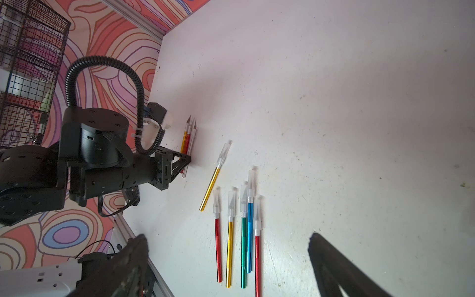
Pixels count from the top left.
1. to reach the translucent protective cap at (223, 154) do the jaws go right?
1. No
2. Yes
1. No
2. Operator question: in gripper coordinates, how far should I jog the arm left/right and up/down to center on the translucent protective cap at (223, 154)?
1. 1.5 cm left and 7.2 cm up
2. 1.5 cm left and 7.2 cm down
2. 1.5 cm left and 7.2 cm down
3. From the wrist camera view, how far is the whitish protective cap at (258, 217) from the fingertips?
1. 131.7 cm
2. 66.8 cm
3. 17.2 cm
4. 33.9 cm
3. 17.2 cm
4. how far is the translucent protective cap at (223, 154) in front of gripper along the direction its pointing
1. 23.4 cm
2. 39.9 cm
1. 23.4 cm
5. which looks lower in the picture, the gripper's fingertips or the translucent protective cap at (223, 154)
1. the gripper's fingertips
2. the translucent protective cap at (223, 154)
1. the gripper's fingertips
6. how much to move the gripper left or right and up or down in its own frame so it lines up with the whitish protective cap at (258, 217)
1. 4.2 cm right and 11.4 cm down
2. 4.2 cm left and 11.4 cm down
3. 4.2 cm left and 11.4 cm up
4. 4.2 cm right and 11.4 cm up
1. 4.2 cm right and 11.4 cm down
